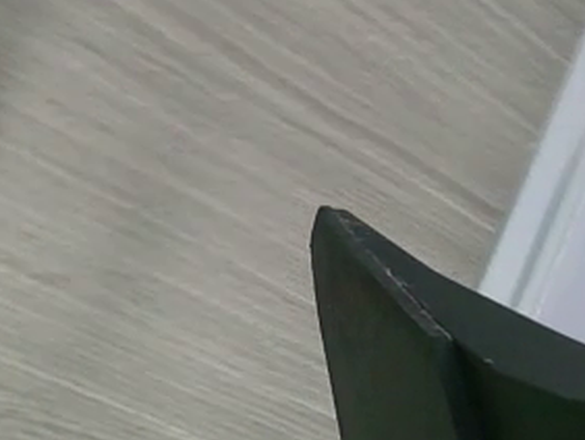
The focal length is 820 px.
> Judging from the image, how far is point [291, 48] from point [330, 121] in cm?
3.6 centimeters
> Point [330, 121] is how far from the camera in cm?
34.3 centimeters
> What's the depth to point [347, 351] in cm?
12.7 centimeters
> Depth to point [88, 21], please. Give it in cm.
27.8 centimeters
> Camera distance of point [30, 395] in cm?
29.3 centimeters
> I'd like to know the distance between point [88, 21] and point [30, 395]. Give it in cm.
13.7 centimeters
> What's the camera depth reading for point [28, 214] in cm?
28.0 centimeters
